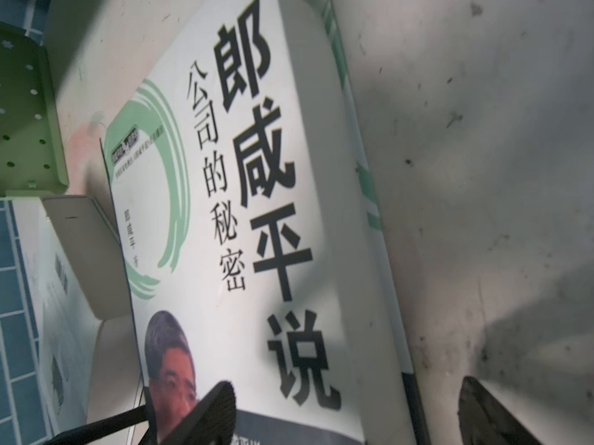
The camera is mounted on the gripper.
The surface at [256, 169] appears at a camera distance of 11cm.
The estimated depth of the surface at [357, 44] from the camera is 12cm.
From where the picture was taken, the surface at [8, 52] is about 42cm away.
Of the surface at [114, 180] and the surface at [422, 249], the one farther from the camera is the surface at [114, 180].
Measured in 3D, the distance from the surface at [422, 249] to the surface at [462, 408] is 5cm.
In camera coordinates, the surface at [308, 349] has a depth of 10cm.
